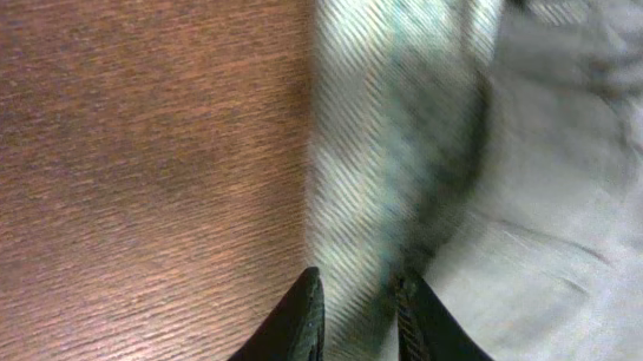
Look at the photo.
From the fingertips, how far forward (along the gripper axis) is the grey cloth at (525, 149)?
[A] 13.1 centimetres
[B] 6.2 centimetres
B
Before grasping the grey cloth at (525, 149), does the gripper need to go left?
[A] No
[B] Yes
A
